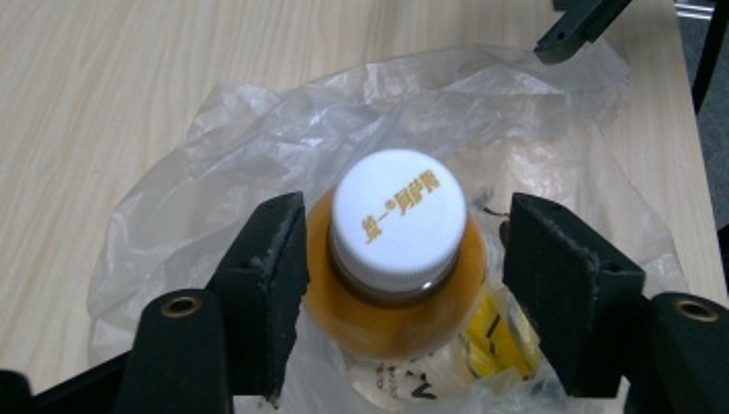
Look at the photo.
Q: Could you estimate how far the white cap at (398, 220) is from the camera?
Options: 3.6 in | 6.8 in | 1.9 in | 1.0 in
A: 3.6 in
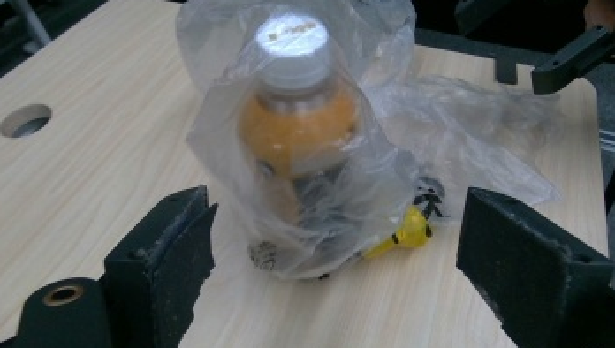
Q: Could you estimate how far the plastic bag at (423, 126) is from the camera?
Options: 6.2 in | 1.5 in | 12.7 in | 3.0 in
A: 12.7 in
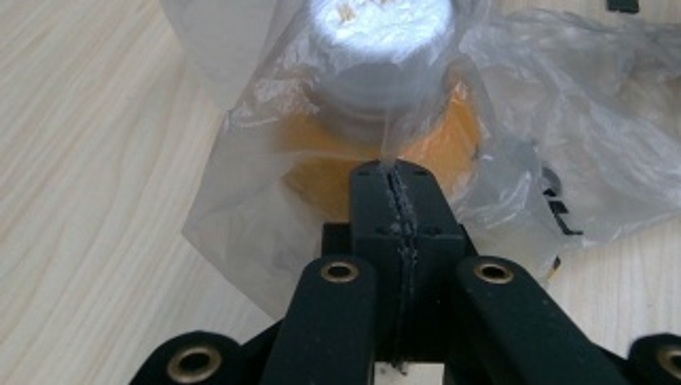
Q: Could you estimate how far the white cap at (379, 11) is from the camera?
Options: 6.8 in | 3.6 in
A: 3.6 in
